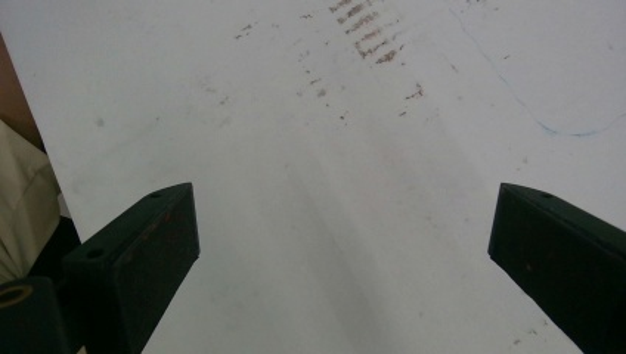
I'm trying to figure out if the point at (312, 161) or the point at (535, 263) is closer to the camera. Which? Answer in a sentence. When the point at (312, 161) and the point at (535, 263) are compared by distance to the camera, the closer is the point at (535, 263).
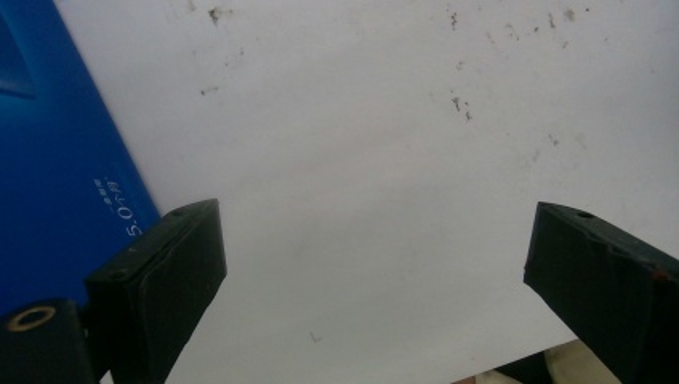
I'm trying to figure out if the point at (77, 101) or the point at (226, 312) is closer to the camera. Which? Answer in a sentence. When the point at (77, 101) and the point at (226, 312) are compared by distance to the camera, the closer is the point at (77, 101).
